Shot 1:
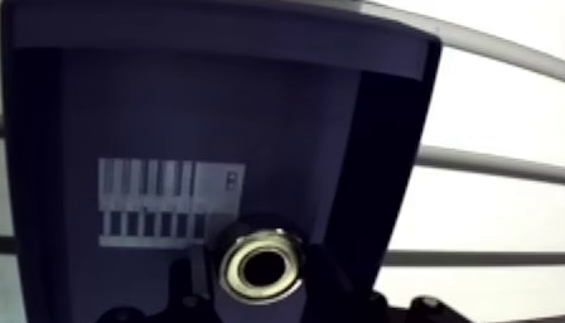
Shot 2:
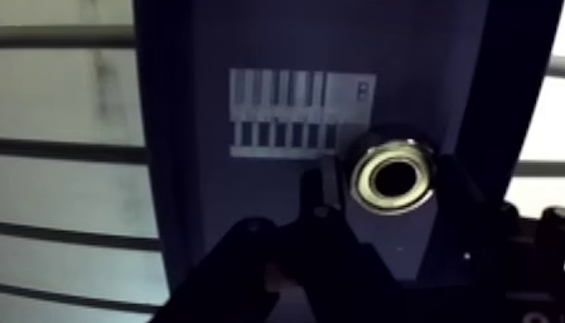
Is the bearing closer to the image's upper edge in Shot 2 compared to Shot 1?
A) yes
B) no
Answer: A) yes
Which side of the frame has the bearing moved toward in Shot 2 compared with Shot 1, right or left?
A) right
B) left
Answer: A) right
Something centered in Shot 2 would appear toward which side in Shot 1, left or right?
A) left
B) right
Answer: A) left
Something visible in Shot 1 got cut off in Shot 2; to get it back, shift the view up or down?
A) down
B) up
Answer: B) up
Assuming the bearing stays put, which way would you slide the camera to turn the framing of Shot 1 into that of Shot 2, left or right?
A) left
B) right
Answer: A) left
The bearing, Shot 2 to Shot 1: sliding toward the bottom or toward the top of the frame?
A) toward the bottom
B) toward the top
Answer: A) toward the bottom
